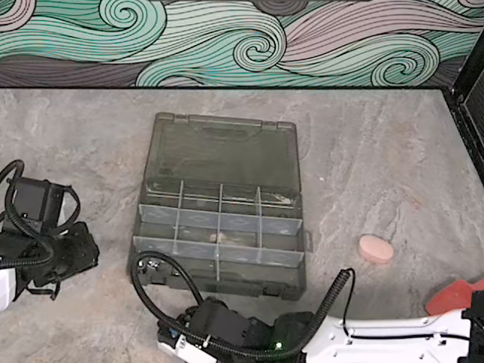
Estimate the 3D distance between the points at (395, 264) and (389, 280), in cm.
3.5
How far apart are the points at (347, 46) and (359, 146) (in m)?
0.225
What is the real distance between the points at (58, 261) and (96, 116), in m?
0.502
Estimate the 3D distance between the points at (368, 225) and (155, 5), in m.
0.601
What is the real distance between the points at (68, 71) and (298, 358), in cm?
83.6
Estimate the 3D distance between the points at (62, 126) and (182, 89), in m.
0.282
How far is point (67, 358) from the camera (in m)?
0.858
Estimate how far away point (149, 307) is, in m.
0.680
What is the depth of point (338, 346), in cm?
55.9
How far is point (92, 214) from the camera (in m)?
1.029
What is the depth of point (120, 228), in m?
1.009
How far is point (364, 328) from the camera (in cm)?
55.4
